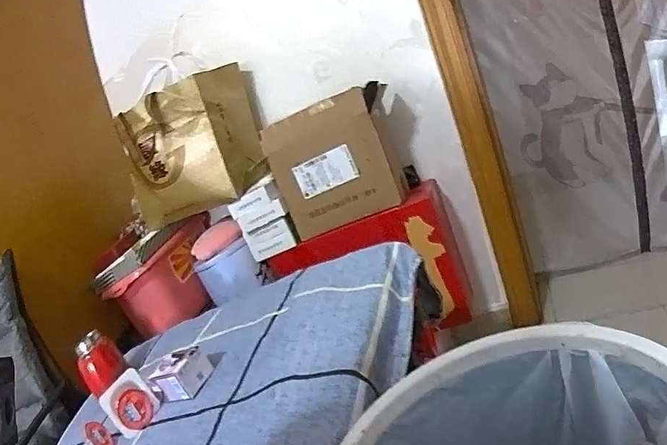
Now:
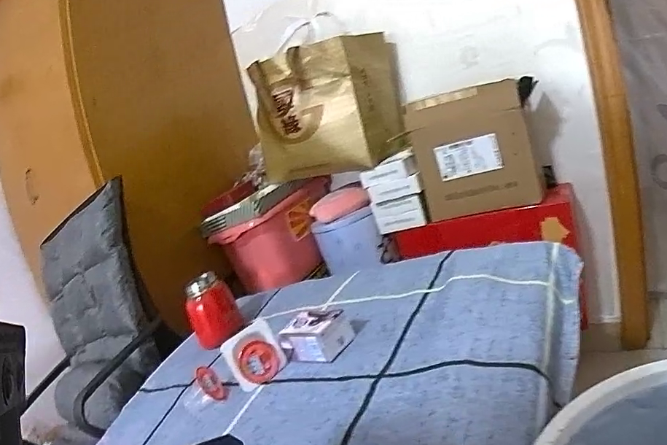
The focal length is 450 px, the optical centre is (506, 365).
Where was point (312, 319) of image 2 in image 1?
[174, 359]
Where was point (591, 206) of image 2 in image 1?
[458, 197]
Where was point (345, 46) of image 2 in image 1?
[198, 83]
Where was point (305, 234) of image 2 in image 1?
[189, 274]
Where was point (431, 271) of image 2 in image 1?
[283, 293]
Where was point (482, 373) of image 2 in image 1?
[305, 386]
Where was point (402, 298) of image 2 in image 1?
[255, 324]
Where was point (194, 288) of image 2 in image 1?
[82, 347]
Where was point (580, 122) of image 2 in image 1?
[435, 116]
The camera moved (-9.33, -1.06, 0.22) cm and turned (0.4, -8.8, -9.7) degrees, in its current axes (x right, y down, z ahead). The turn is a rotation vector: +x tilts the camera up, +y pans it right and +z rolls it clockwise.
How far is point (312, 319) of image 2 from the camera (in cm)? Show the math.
Match in image 1: (174, 359)
Lens distortion: too large to triangulate
Depth by eye ~ 46.6 cm
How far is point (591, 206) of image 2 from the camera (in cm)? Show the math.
Match in image 1: (458, 197)
Lens distortion: too large to triangulate
Depth by eye ~ 101.1 cm
